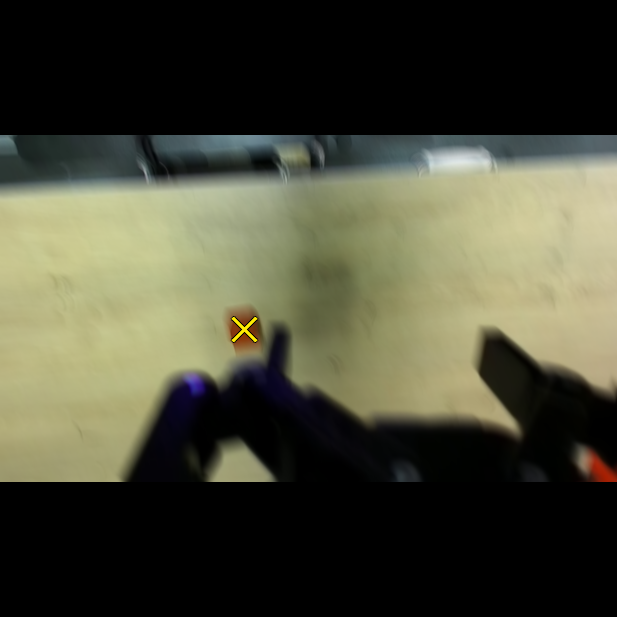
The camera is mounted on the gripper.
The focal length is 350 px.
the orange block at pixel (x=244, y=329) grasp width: 45 millimetres
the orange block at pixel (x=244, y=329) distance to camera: 507 millimetres
